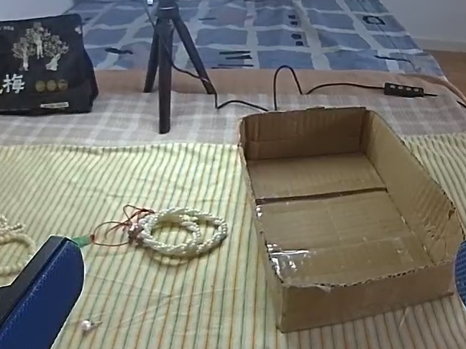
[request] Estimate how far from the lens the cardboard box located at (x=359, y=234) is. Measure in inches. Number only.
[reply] 16.9
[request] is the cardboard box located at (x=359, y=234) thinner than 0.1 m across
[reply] no
